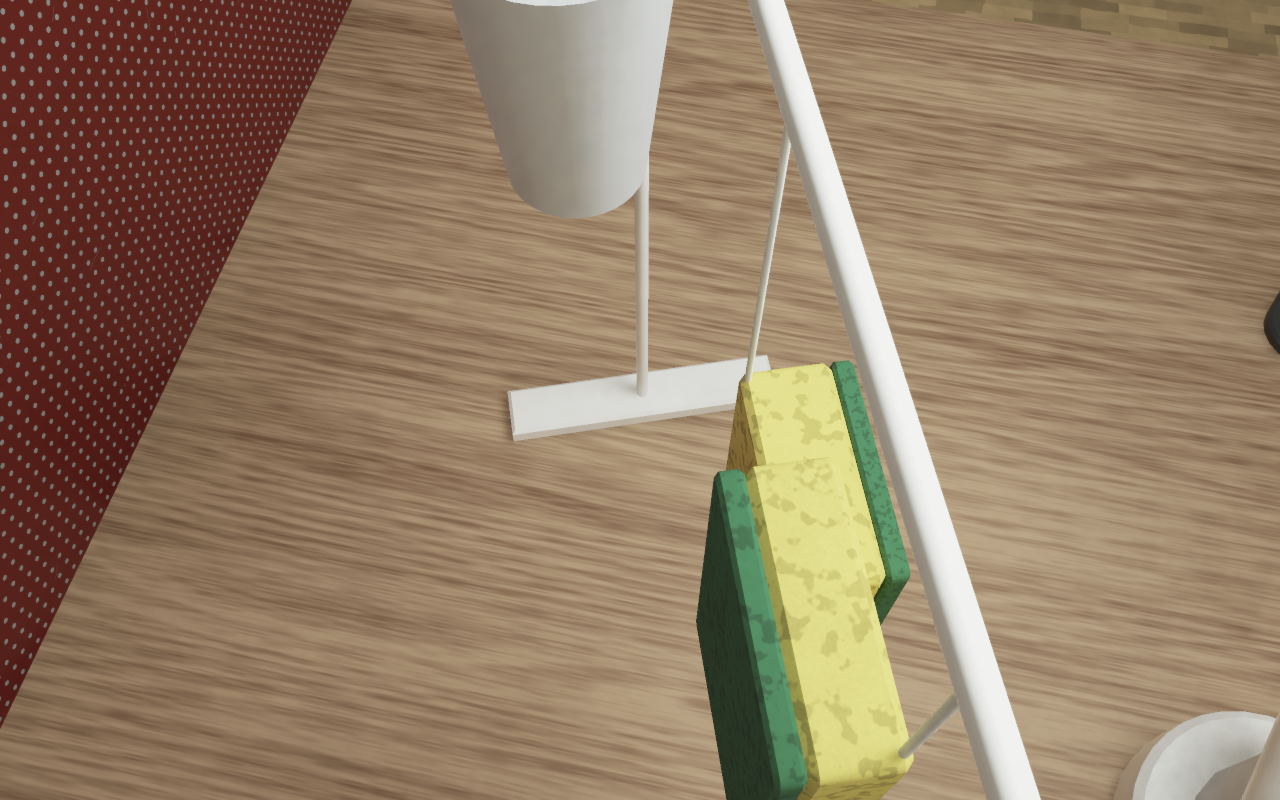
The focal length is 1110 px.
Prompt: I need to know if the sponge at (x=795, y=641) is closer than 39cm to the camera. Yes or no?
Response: Yes.

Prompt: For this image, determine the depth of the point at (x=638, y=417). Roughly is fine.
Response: 66cm.

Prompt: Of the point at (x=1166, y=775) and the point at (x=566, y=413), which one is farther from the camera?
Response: The point at (x=566, y=413).

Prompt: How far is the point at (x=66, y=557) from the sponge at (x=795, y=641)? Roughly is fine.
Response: 54cm.

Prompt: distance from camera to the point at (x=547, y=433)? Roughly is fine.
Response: 66cm.

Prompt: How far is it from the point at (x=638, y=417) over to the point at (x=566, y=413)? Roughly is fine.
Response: 4cm.

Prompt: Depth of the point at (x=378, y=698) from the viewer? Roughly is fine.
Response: 59cm.

